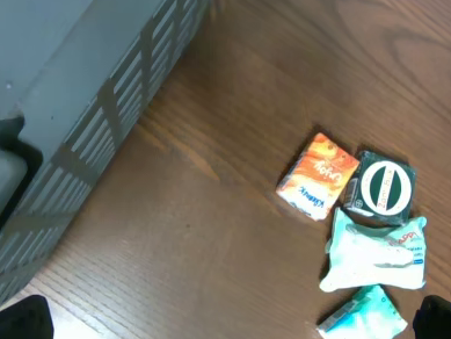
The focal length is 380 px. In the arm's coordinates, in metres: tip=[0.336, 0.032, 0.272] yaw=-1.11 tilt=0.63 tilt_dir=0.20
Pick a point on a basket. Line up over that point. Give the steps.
Basket: at (30, 115)
Spot straight below the gripper: (174, 262)
Offset right in the picture ≈ -0.055 m
Offset up in the picture ≈ 0.054 m
Picture right, in the arm's axes = (cos(yaw), sin(yaw)) = (cos(-1.11), sin(-1.11)) = (0.445, -0.896)
Picture up, in the arm's axes = (-sin(yaw), cos(yaw)) = (0.896, 0.445)
Move = offset right × picture right + offset up × picture up = -0.055 × (0.445, -0.896) + 0.054 × (0.896, 0.445) = (0.024, 0.073) m
Goal = tip + move = (0.336, 0.032) + (0.024, 0.073) = (0.360, 0.105) m
Length of the move = √(0.024² + 0.073²) = 0.077 m
Lined up before the move (within 0.02 m)? 0.077 ≥ 0.02, so no
